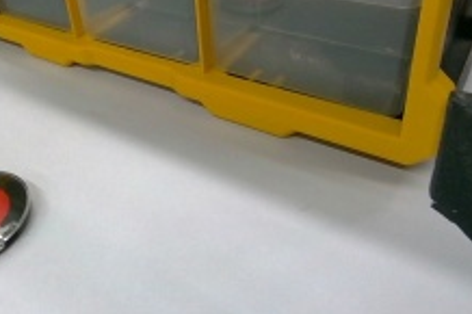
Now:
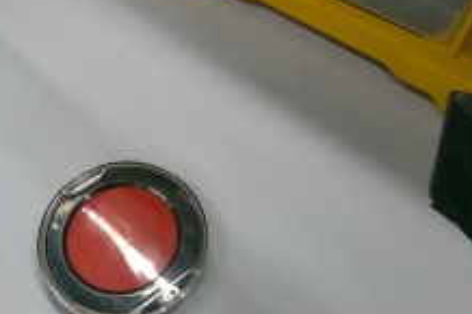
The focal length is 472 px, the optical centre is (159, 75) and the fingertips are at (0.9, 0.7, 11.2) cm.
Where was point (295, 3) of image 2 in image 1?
[116, 60]
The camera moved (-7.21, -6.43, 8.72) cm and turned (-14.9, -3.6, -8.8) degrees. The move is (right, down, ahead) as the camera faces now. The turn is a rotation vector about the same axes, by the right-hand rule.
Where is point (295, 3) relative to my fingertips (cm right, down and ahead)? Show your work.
In image 1: (116, 60)
Lens distortion: small
Corrected for the turn = (116, 60) rotated by (14.9, 3.6, 8.8) degrees = (157, -71)
Disparity in x = 157 - 295 = -138 px
Pixels from centre = 157 - 159 = -2 px
Depth = (focal length × move right - pixels from centre × move ahead) / disparity = (472 × (-7.21) - (-2) × 8.72) / (-138) = (-3403.12 - (-17.44)) / (-138) = -3385.68 / (-138) = 24.5 cm
Right of the camera = (x - centre x) × depth / focal length = (295 - 159) × 24.5 / 472 = 7.1 cm
Down from the camera = (y - centre y) × depth / focal length = (3 - 75) × 24.5 / 472 = -3.7 cm
From the fingertips = (right, down, depth) - fingertips = (7.1, -3.7, 24.5) - (0.9, 0.7, 11.2) = (6.2, -4.4, 13.3) cm
Would closing now pinch that exact spot? no
